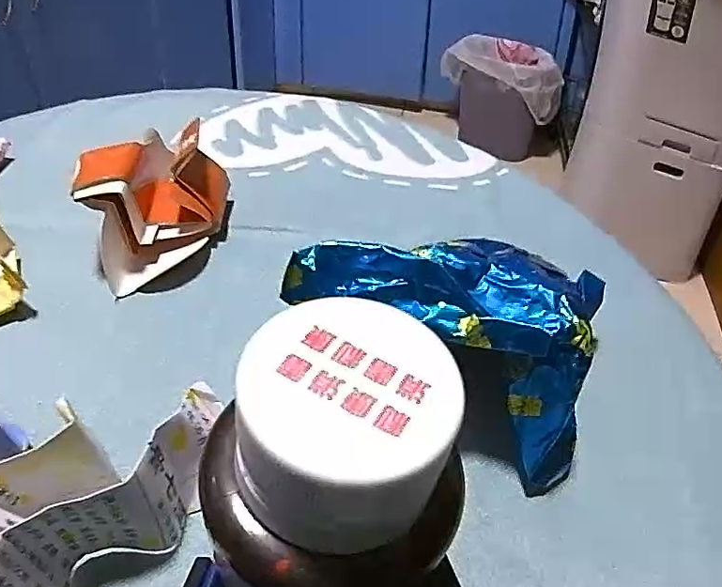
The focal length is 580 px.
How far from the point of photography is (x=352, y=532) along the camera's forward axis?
0.07 meters

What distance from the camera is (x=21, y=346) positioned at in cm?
17.6

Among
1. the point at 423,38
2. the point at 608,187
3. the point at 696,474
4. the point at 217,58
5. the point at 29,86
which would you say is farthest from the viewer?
the point at 423,38

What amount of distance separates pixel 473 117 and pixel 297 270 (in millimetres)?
1507

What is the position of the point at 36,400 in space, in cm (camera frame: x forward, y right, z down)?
(15.9, -10.2, 3.0)

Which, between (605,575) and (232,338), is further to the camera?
(232,338)

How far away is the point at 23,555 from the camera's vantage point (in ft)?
0.33

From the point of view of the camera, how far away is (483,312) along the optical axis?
13.2 centimetres

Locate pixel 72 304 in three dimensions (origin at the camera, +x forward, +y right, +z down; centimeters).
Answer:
(19.1, -10.4, 0.0)

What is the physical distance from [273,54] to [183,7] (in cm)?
64.2

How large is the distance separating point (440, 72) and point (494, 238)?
158.1 cm

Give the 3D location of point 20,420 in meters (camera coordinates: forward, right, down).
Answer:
(0.152, -0.105, 0.035)

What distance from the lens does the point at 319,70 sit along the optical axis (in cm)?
174.1

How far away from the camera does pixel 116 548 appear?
0.395 ft

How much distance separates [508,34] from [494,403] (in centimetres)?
161.8

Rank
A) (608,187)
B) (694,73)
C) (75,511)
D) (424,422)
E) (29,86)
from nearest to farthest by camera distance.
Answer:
1. (424,422)
2. (75,511)
3. (29,86)
4. (694,73)
5. (608,187)

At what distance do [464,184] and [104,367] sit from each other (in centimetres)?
17.5

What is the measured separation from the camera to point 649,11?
853 mm

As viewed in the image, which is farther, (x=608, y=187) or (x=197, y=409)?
(x=608, y=187)

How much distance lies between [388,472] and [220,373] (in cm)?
11.8

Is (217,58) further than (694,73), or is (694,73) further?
(217,58)

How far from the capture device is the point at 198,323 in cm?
18.7

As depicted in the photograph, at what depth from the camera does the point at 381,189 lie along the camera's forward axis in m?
0.25
